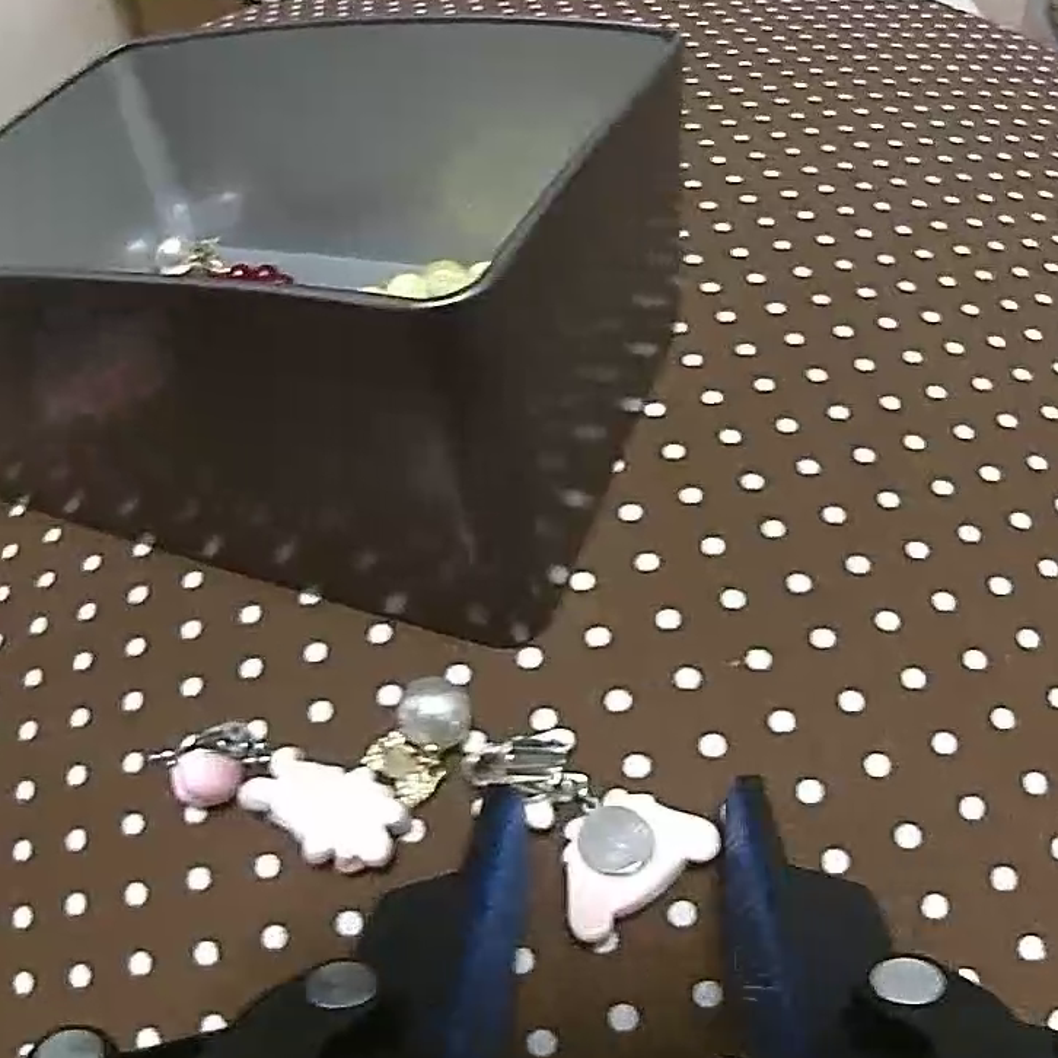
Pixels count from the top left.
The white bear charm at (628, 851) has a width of 2.0 centimetres.
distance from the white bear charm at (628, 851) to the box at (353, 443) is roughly 6.7 centimetres
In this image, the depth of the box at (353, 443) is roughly 11.5 centimetres.
